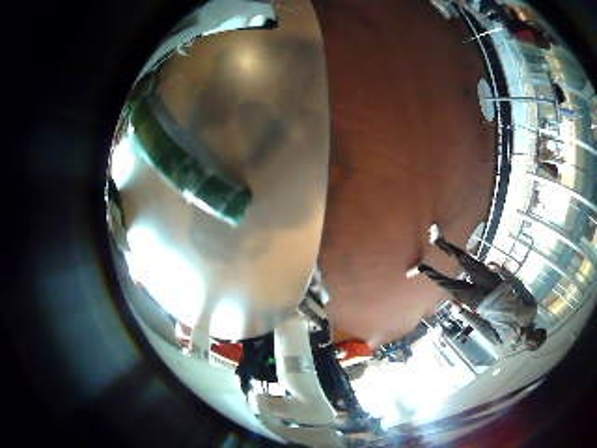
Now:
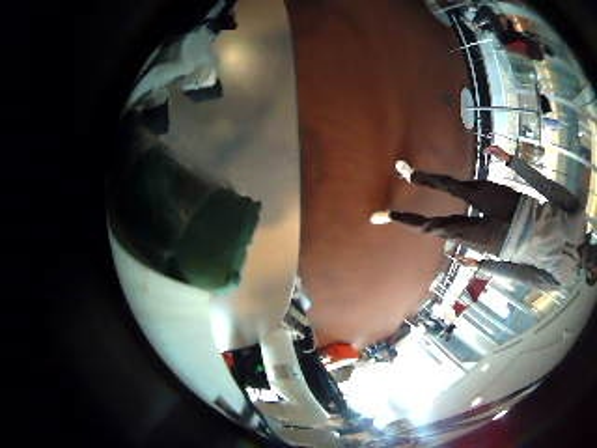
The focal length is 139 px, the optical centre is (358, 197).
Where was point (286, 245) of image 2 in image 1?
[309, 207]
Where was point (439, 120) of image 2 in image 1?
[459, 111]
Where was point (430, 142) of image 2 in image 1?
[450, 134]
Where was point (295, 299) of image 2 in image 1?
[314, 291]
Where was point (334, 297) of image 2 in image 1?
[353, 293]
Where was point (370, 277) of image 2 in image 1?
[390, 273]
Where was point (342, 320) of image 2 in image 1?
[359, 316]
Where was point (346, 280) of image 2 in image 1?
[365, 276]
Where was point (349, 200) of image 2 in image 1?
[370, 193]
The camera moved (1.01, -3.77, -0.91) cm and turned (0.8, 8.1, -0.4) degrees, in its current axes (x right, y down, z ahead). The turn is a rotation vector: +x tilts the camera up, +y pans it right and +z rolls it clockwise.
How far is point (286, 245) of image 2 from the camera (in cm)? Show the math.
In image 1: (309, 207)
Lens distortion: too large to triangulate
Estimated depth ≈ 12.8 cm
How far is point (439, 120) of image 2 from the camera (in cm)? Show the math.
In image 1: (459, 111)
Lens distortion: too large to triangulate
Estimated depth ≈ 123.1 cm
